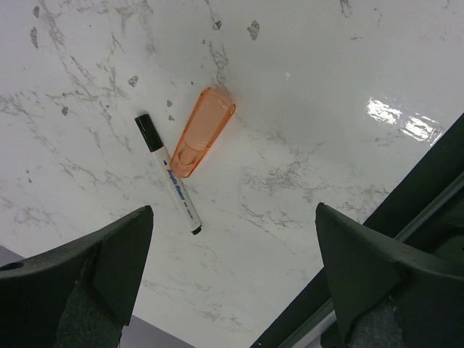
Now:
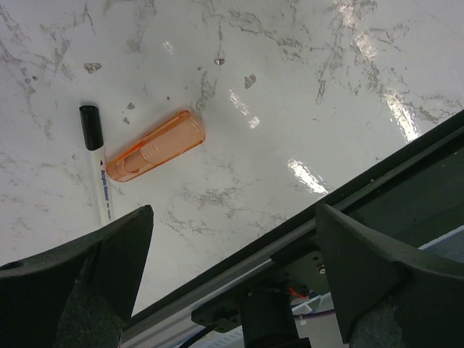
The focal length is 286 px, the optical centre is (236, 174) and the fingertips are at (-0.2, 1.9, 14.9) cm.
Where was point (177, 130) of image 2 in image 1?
[203, 108]
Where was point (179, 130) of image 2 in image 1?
[205, 108]
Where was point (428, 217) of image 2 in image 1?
out of view
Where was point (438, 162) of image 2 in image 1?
out of view
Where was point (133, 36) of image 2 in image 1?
[147, 40]
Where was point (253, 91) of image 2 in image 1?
[263, 40]
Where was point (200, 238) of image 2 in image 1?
[288, 233]
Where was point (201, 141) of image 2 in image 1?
[230, 113]
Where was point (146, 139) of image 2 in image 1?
[185, 128]
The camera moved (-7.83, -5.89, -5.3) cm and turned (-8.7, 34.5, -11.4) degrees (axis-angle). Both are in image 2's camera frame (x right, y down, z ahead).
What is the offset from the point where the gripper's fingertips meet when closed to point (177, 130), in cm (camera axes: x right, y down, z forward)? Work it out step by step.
Match in image 1: (203, 108)
Lens distortion: small
Without the rotation = (203, 108) rotated by (8.7, -34.5, 11.4) degrees = (6, 2)
Disparity in x = 6 - 177 = -171 px
Pixels from centre = 6 - 236 = -230 px
Depth = (focal length * move right - pixels from centre * move ahead) / disparity = (286 * (-7.83) - (-230) * (-5.3)) / (-171) = (-2239.38 - 1219) / (-171) = -3458.38 / (-171) = 20.2 cm
Right of the camera = (x - centre x) * depth / focal length = (177 - 236) * 20.2 / 286 = -4.2 cm
Down from the camera = (y - centre y) * depth / focal length = (130 - 174) * 20.2 / 286 = -3.1 cm
From the fingertips = (right, down, depth) - fingertips = (-4.2, -3.1, 20.2) - (-0.2, 1.9, 14.9) = (-4.0, -5.0, 5.3) cm
Between the fingers? no
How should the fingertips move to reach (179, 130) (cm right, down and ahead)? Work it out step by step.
Match in image 1: (205, 108)
Lens distortion: small
Without the rotation = (205, 108) rotated by (8.7, -34.5, 11.4) degrees = (9, 3)
Disparity in x = 9 - 179 = -170 px
Pixels from centre = 9 - 236 = -227 px
Depth = (focal length * move right - pixels from centre * move ahead) / disparity = (286 * (-7.83) - (-227) * (-5.3)) / (-170) = (-2239.38 - 1203.1) / (-170) = -3442.48 / (-170) = 20.2 cm
Right of the camera = (x - centre x) * depth / focal length = (179 - 236) * 20.2 / 286 = -4.0 cm
Down from the camera = (y - centre y) * depth / focal length = (130 - 174) * 20.2 / 286 = -3.1 cm
From the fingertips = (right, down, depth) - fingertips = (-4.0, -3.1, 20.2) - (-0.2, 1.9, 14.9) = (-3.8, -5.0, 5.3) cm
Between the fingers? no
